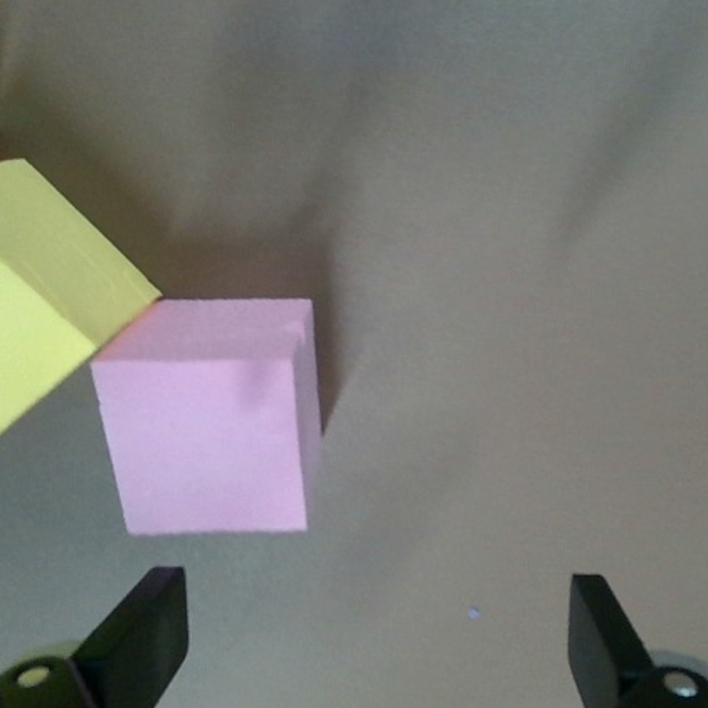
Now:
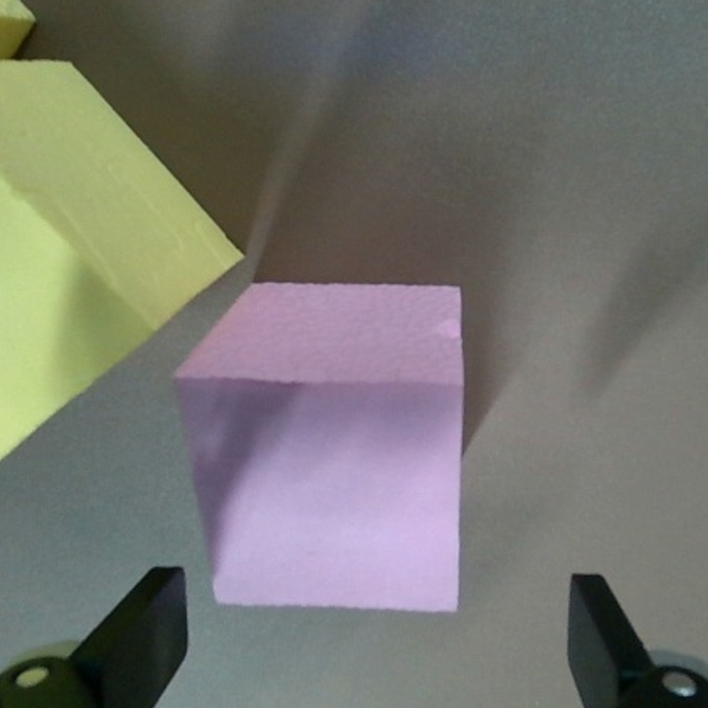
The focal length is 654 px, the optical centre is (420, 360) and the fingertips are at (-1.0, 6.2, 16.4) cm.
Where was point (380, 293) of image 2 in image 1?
[250, 305]
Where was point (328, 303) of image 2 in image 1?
[210, 313]
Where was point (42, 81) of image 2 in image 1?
[7, 176]
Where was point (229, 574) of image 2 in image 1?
[136, 509]
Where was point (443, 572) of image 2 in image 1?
[293, 499]
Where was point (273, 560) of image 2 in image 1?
[168, 498]
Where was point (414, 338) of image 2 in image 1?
[268, 334]
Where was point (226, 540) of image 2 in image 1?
[133, 485]
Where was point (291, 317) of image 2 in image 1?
[182, 322]
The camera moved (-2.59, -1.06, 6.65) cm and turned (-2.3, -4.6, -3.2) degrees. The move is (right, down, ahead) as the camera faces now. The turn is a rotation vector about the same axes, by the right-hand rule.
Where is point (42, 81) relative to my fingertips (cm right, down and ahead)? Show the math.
Match in image 1: (7, 176)
Lens distortion: small
Corrected for the turn = (7, 176) rotated by (2.3, 4.6, 3.2) degrees = (84, 136)
Shift in y = 136 − 81 = 55 px
Pixels from centre = 136 − 360 = -224 px
Depth = (focal length × move down − pixels from centre × move ahead) ÷ shift = (654 × (-1.06) − (-224) × 6.65) ÷ 55 = (-693.24 − (-1489.6)) ÷ 55 = 796.36 ÷ 55 = 14.5 cm
Right of the camera ≈ -8.5 cm
Down from the camera ≈ -6.3 cm
From the fingertips = (right, down, depth) − fingertips = (-8.5, -6.3, 14.5) − (-1.0, 6.2, 16.4) = (-7.5, -12.5, -1.9) cm
Between the fingers? no
